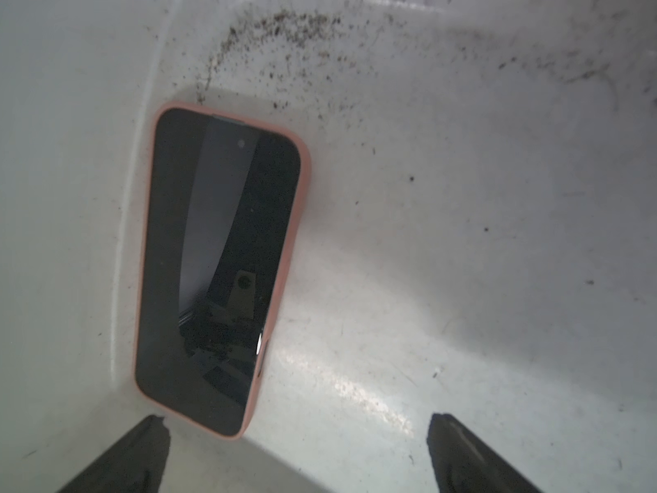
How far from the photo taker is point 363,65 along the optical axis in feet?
0.36

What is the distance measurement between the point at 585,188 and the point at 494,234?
0.097 feet

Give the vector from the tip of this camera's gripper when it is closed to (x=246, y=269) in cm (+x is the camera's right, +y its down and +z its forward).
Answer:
(-2.9, -4.4, 3.1)

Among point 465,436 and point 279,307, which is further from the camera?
point 279,307

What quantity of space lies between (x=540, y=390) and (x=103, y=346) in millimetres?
210

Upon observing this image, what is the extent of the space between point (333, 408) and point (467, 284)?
8.4cm

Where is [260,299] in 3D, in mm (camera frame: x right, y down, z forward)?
(-32, 23, 126)

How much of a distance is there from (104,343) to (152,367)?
29 mm

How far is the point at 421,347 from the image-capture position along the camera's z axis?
0.407 ft

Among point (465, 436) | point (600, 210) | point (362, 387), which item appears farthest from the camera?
point (362, 387)

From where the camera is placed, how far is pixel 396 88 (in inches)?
4.27

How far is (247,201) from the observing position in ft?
0.39

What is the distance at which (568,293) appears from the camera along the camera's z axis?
11.1cm

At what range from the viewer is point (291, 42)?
11.2 centimetres

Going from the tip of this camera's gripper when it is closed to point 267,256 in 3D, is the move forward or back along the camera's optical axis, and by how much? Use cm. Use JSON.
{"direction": "forward", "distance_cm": 2.8}

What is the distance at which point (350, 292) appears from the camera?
0.12 m

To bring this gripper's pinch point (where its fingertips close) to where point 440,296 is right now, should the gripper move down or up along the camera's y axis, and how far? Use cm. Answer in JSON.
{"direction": "up", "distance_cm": 3.4}

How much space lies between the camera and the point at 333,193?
0.391 ft

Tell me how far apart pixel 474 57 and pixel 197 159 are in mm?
112

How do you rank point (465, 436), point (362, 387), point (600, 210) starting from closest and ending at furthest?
point (465, 436)
point (600, 210)
point (362, 387)

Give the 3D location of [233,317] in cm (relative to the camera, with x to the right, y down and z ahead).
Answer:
(-4.7, 3.3, 13.0)

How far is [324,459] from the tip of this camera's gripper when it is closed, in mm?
73

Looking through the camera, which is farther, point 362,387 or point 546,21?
point 362,387

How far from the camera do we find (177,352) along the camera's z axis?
0.14m

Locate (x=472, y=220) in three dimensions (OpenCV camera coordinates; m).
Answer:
(0.054, -0.009, 0.112)

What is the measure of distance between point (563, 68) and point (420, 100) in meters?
0.04

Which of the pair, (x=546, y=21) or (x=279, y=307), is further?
(x=279, y=307)
